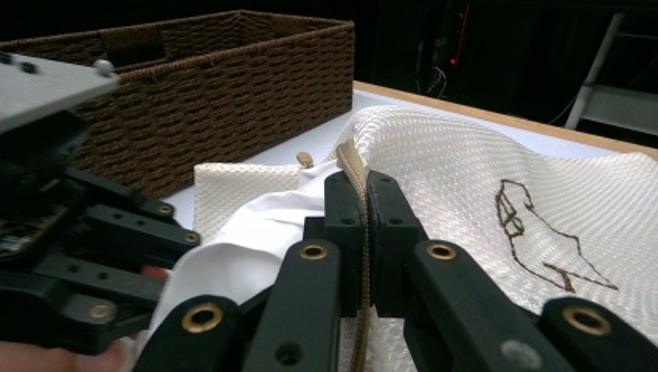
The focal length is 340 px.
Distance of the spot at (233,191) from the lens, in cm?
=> 19.3
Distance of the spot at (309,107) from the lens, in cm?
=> 42.4
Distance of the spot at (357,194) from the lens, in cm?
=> 9.8
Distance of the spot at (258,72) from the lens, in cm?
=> 35.0
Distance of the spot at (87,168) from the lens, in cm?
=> 27.4
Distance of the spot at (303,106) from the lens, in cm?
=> 41.6
